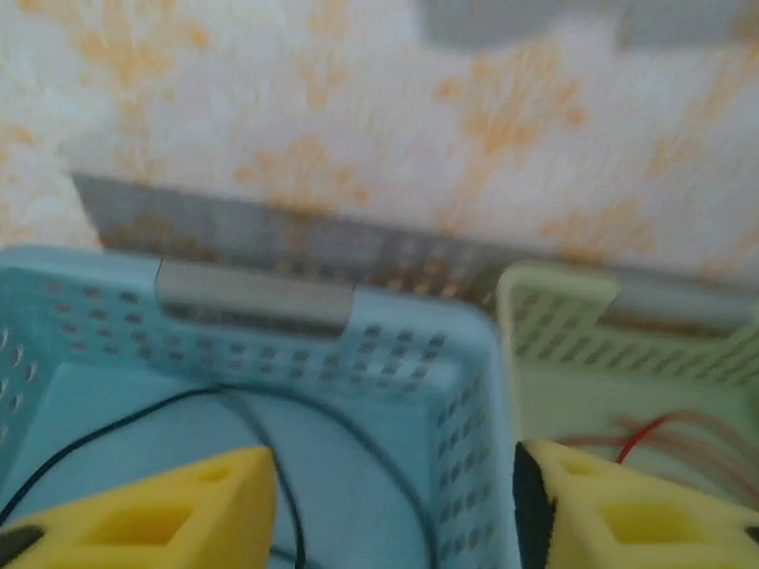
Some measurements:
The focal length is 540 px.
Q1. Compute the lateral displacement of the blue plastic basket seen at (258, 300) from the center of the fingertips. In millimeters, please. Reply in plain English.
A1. The arm's lateral step to align the jaws with the blue plastic basket seen at (258, 300) is 57 millimeters left.

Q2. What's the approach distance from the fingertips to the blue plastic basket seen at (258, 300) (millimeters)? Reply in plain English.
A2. Measured along the approach axis, the fingertips are short of the blue plastic basket seen at (258, 300) by 126 millimeters.

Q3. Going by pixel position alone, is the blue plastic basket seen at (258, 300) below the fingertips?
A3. No.

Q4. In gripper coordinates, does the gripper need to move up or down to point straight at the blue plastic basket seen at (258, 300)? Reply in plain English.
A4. In the end effector's frame, pointing straight at the blue plastic basket seen at (258, 300) requires the gripper to move down.

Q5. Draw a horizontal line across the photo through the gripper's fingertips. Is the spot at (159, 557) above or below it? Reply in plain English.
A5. In the photo, the spot at (159, 557) is below the gripper's fingertips.

